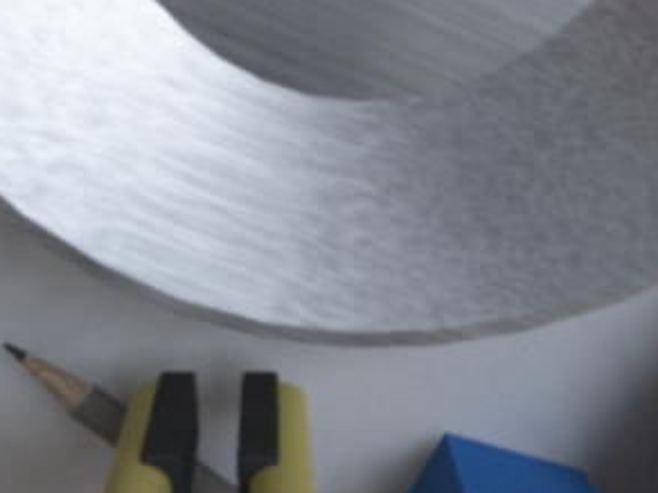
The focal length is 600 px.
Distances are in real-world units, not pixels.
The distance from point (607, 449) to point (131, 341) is 4.3 in.
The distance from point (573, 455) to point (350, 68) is 4.1 in.
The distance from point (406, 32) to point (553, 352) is 2.9 in.
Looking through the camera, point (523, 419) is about 5.4 in away.
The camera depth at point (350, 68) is 3.8 in.
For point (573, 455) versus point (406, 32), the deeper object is point (573, 455).
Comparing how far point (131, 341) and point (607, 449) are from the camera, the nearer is point (131, 341).
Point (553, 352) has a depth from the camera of 5.1 in.
